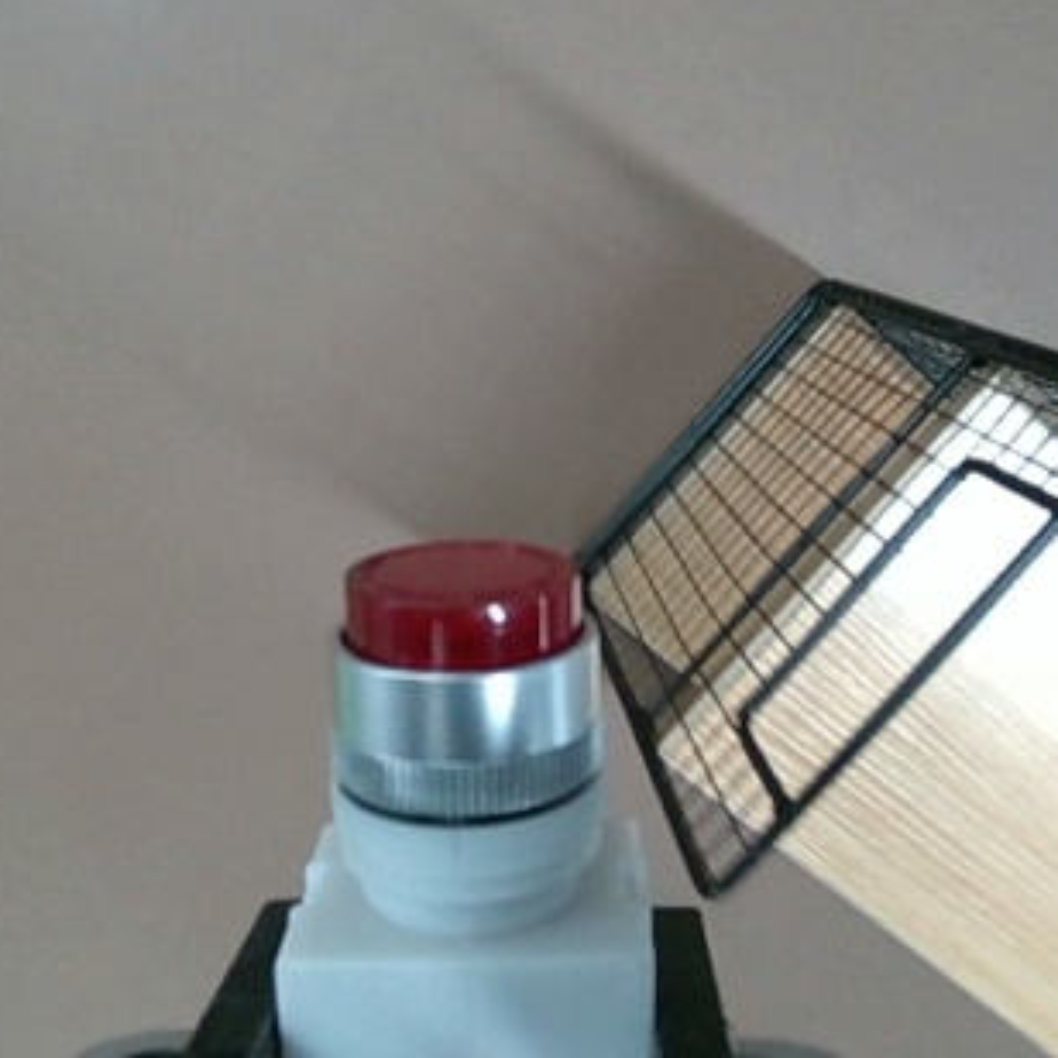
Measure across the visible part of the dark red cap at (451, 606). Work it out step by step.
Actual size ≈ 2.3 cm
Edge pixels: (348, 606), (582, 606)
Apparent size = 582 − 348 = 234 px
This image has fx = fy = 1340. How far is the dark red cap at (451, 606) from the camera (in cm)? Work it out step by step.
Depth = focal length × actual size ÷ apparent size = 1340 × 2.3 ÷ 234 = 13.2 cm
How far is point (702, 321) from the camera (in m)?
0.525
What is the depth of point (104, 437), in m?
0.513
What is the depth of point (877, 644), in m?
0.385
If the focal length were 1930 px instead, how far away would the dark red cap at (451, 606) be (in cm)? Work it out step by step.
Depth = focal length × actual size ÷ apparent size = 1930 × 2.3 ÷ 234 = 19.0 cm
